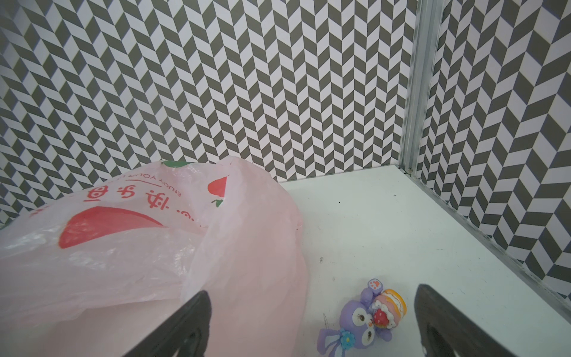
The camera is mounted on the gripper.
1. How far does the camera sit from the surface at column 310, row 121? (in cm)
around 43.1 cm
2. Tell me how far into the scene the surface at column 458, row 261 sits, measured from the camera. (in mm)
around 247 mm
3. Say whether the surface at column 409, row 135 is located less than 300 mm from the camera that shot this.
nope
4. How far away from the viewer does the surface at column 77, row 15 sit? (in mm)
around 314 mm
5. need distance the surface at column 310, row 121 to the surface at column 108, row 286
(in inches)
around 15.2 in
